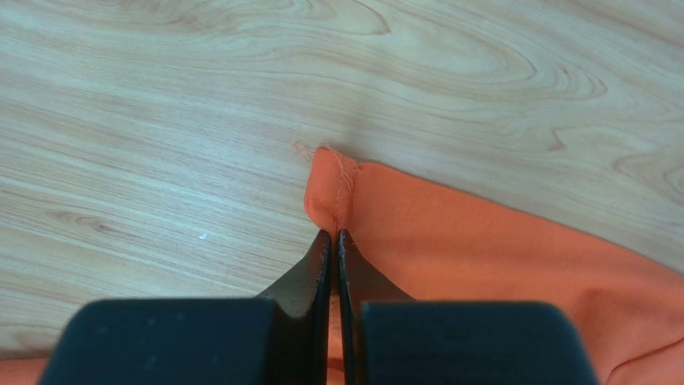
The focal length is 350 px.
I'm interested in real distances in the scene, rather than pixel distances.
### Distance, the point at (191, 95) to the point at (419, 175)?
Approx. 0.098 m.

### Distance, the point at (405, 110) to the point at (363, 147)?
Approx. 0.023 m.

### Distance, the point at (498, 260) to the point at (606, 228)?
Approx. 0.052 m.

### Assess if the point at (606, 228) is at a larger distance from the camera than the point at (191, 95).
Yes.

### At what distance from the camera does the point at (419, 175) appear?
Approx. 0.147 m.

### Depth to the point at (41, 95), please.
Approx. 0.133 m.

